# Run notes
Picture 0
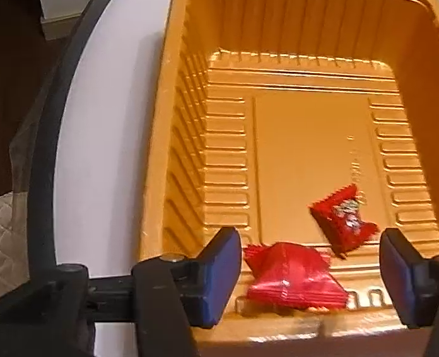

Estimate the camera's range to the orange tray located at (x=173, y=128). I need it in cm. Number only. 26.1
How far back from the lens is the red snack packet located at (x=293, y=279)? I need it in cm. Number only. 23.2
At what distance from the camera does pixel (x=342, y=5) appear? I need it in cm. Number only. 34.9
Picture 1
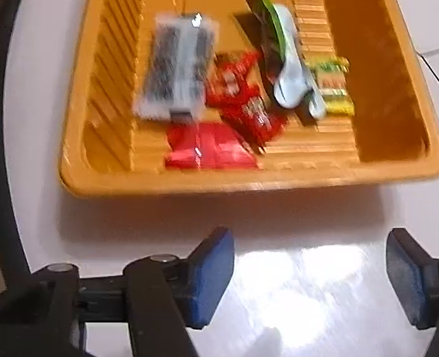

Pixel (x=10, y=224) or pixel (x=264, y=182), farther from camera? pixel (x=10, y=224)
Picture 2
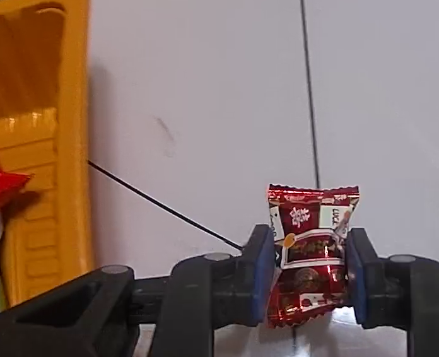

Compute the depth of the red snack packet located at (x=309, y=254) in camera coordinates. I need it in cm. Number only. 14.9
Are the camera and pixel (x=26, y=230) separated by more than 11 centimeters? Yes
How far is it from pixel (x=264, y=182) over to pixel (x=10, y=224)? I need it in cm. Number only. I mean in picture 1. 17.1
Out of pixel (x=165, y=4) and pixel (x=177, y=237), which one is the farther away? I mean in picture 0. pixel (x=165, y=4)
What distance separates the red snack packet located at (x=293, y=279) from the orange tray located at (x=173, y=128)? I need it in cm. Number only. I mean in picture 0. 10.4
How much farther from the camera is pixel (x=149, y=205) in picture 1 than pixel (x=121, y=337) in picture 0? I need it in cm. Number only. 4.1
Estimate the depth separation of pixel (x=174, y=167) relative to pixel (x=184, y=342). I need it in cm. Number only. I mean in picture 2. 17.0
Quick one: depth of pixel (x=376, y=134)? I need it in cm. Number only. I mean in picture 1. 30.3
